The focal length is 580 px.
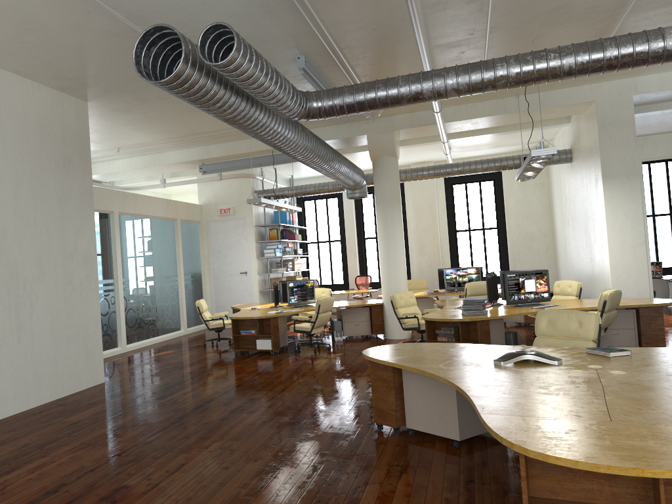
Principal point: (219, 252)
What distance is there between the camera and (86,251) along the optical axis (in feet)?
29.4

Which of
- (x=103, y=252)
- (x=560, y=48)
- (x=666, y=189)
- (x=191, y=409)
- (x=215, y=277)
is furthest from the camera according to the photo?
(x=666, y=189)

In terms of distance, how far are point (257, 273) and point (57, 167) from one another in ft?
27.9

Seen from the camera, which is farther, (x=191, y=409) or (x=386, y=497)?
(x=191, y=409)

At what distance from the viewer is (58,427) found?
6.54 meters

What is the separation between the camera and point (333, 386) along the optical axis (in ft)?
25.4

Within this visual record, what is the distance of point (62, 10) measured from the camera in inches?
238

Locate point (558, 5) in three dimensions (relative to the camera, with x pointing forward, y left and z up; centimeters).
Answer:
(674, -392, 285)

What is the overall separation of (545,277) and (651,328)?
1.53m

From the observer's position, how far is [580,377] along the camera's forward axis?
407cm

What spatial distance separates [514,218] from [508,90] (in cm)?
763

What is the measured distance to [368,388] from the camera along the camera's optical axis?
24.5ft

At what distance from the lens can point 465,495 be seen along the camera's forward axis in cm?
399

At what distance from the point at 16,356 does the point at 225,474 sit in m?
3.82

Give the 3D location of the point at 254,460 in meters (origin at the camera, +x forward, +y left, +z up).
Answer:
(5.00, -0.30, -1.79)

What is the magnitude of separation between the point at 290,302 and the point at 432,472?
24.9ft

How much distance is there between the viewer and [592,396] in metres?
3.54

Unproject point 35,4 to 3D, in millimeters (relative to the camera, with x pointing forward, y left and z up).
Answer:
(5868, 1862, 2491)

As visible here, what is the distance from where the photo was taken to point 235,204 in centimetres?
1625

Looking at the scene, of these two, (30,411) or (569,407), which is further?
(30,411)

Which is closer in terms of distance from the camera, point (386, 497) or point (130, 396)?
point (386, 497)

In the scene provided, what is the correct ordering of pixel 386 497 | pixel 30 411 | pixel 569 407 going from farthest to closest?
1. pixel 30 411
2. pixel 386 497
3. pixel 569 407

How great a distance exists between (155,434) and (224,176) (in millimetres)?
10326
